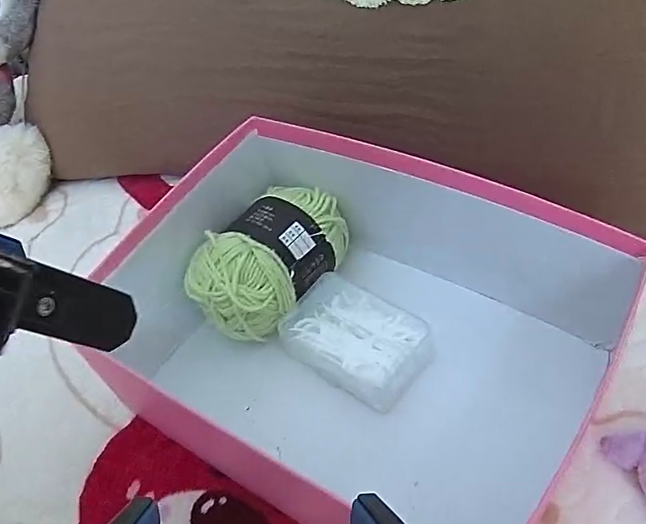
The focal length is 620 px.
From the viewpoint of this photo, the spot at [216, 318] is 408 mm away.
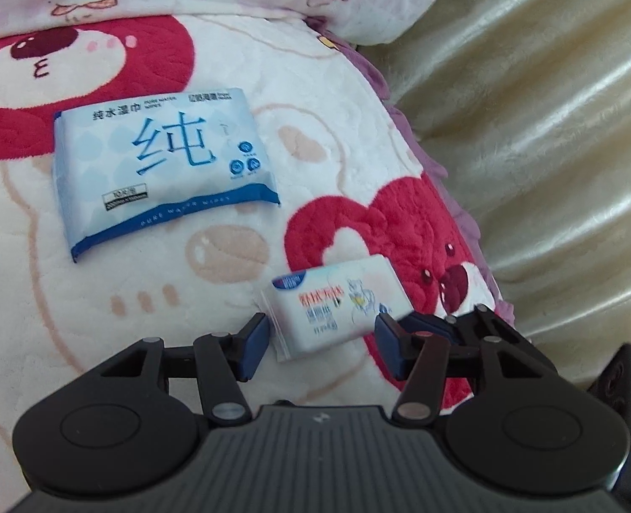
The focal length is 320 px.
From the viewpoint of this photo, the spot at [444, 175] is 307 mm away.
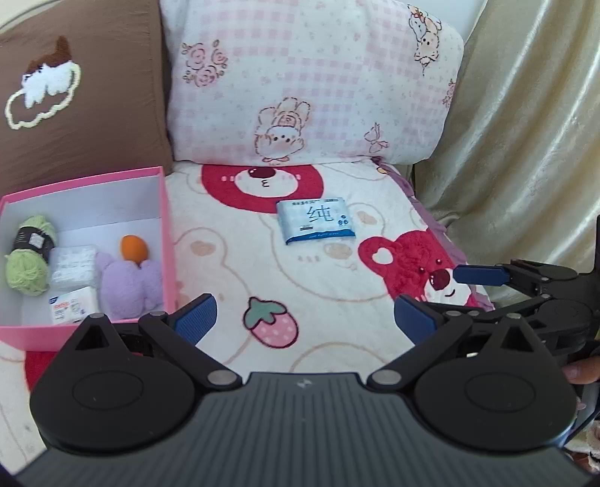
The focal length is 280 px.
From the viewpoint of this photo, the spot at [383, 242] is 475 mm away.
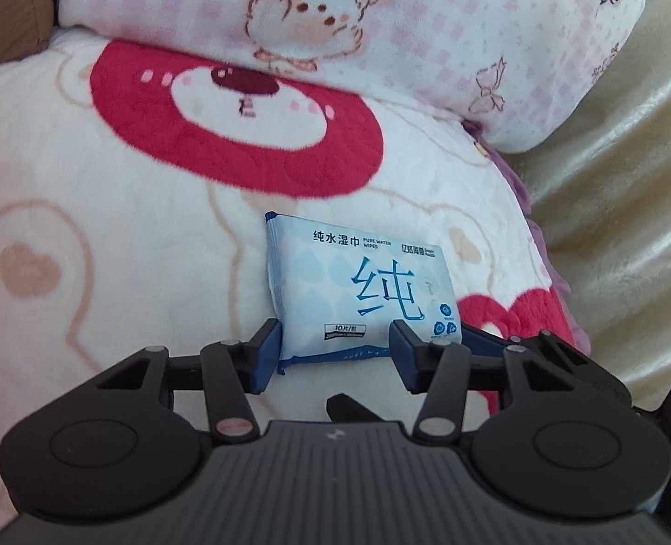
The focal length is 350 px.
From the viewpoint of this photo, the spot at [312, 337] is 147 mm away.
